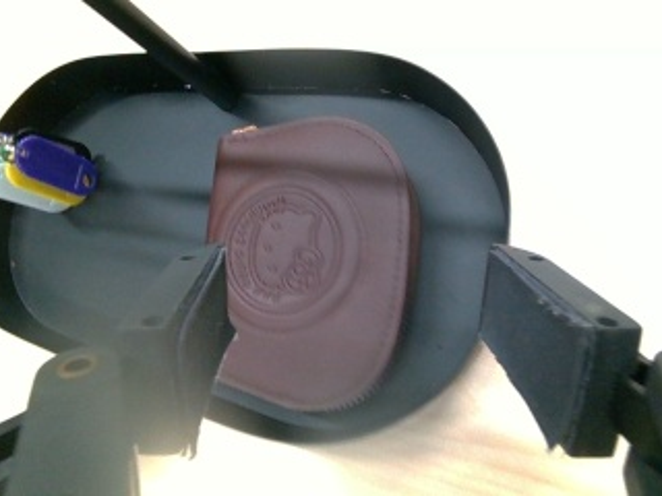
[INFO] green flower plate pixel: Not in the image.
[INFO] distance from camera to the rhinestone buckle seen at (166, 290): Not in this picture.
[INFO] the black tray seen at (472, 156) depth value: 0.181 m.
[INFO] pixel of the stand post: (154, 40)
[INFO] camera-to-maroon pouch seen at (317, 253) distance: 0.166 m.
